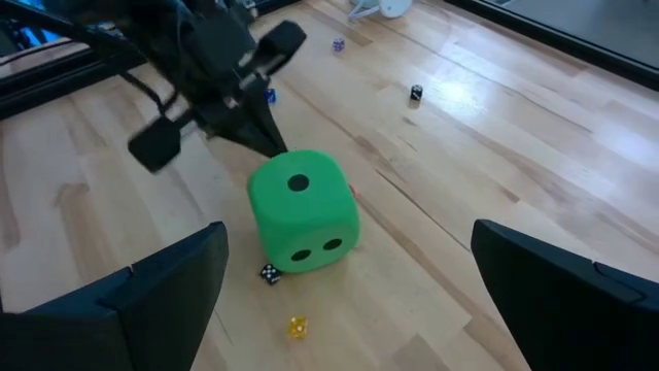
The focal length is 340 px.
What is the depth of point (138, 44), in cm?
27.3
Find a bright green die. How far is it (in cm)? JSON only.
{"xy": [301, 195], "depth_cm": 25.6}
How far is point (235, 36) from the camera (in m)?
0.240
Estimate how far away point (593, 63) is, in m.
0.464
